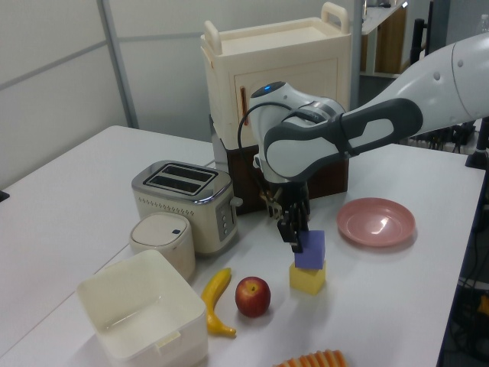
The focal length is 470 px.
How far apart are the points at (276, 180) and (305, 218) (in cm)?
15.1
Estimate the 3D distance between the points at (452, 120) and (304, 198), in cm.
34.8
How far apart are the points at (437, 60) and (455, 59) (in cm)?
2.6
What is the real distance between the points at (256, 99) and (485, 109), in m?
0.366
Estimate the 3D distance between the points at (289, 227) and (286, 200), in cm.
5.3
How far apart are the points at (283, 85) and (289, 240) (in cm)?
31.2
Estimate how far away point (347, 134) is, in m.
0.673
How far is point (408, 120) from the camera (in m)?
0.631
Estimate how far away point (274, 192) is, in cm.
91.6
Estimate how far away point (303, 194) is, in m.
0.915
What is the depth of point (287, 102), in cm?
81.1
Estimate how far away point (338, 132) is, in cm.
67.9
